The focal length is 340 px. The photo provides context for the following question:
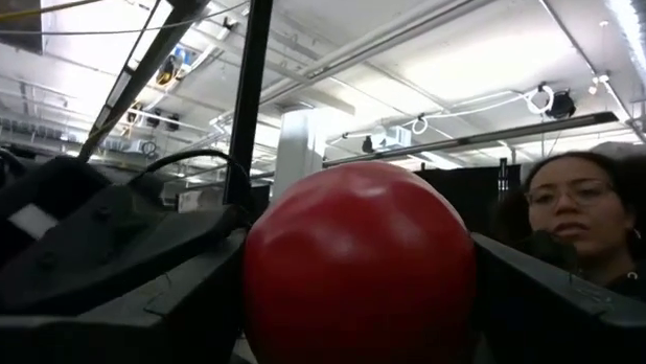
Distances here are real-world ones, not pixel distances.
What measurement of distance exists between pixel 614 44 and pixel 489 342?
3.239 m

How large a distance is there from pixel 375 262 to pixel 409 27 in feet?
8.412

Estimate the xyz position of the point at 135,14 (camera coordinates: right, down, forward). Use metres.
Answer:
(-1.418, -1.268, 2.566)

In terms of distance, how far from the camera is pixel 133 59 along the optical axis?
193.2cm

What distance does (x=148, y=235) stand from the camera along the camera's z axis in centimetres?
10.9

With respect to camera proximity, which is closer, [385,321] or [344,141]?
[385,321]

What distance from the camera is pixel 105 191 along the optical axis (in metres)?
0.133

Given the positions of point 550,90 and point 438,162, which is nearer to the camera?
point 550,90

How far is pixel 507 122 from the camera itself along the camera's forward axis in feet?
11.661

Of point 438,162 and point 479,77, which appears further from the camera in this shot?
point 438,162

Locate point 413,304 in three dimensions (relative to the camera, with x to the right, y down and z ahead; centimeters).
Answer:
(2.1, 2.8, 7.7)

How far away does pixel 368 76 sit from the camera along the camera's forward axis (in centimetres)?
329.0

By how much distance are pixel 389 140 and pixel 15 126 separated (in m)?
4.245

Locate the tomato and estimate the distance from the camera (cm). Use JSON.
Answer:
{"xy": [361, 270], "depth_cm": 7.7}

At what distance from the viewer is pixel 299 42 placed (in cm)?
306.6

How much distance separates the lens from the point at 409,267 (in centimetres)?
7.8

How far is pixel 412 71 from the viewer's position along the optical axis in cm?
310.9

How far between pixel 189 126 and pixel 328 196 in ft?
15.027
